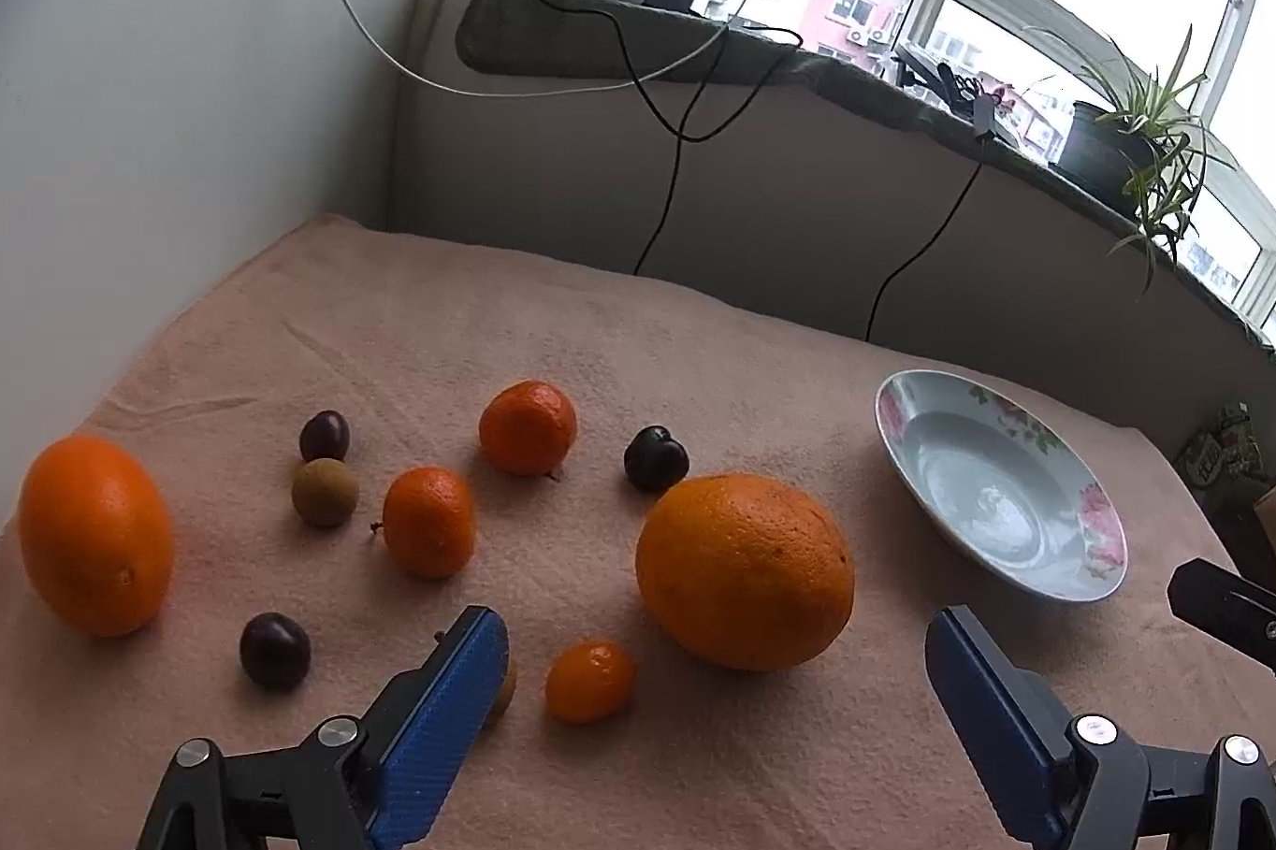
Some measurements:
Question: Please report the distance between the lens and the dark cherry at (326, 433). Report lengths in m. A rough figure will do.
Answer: about 0.19 m

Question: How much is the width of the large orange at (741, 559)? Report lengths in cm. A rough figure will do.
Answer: about 7 cm

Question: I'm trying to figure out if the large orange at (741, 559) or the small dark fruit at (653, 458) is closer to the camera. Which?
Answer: the large orange

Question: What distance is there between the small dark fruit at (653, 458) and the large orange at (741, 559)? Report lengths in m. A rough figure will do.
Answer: about 0.09 m

